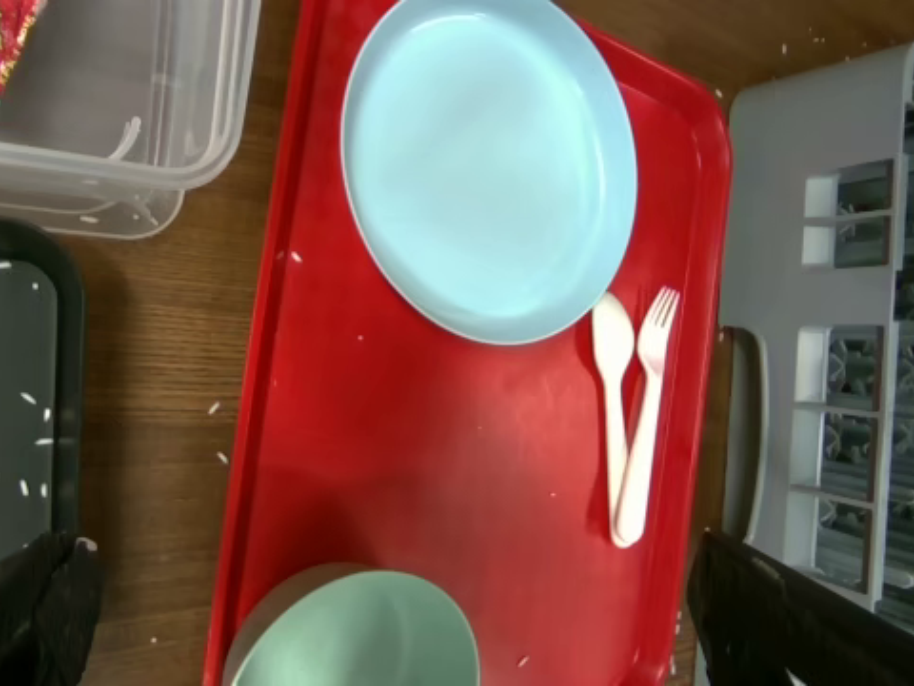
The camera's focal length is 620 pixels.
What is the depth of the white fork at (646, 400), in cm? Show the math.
True span: about 15.9 cm
Endpoints: (625, 541), (663, 289)
Span in the image = sqrt((663 - 625)^2 + (541 - 289)^2) = 255 px
Depth = focal length * true span / span in the image = 620 * 15.9 / 255 = 38.7 cm
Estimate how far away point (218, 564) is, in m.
0.269
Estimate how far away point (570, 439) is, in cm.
36.6
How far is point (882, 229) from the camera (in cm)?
34.9
